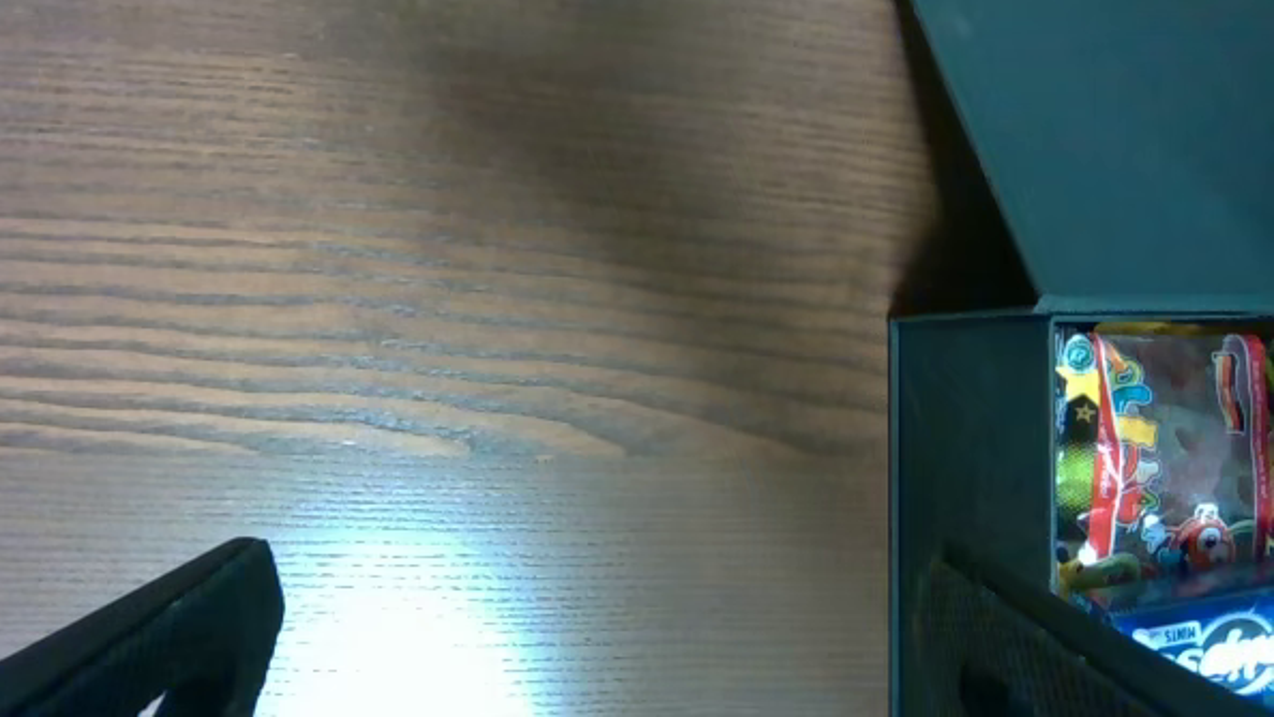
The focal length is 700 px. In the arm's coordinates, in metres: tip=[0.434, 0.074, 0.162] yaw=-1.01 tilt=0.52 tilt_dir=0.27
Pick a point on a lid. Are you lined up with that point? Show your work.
Lid: pixel (1099, 39)
Where the gripper would land: (515, 439)
Offset right in the picture ~ 0.229 m
Offset up in the picture ~ 0.160 m
Picture right, in the arm's axes = (cos(yaw), sin(yaw)) = (cos(-1.01), sin(-1.01)) = (0.532, -0.847)
Picture up, in the arm's axes = (-sin(yaw), cos(yaw)) = (0.847, 0.532)
Move = offset right * picture right + offset up * picture up = 0.229 * (0.532, -0.847) + 0.160 * (0.847, 0.532) = (0.257, -0.109) m
New position = tip + move = (0.434, 0.074) + (0.257, -0.109) = (0.691, -0.035) m
Distance to move = sqrt(0.257**2 + (-0.109)**2) = 0.279 m
Lined up (within 0.02 m)? 0.279 >= 0.02, so no
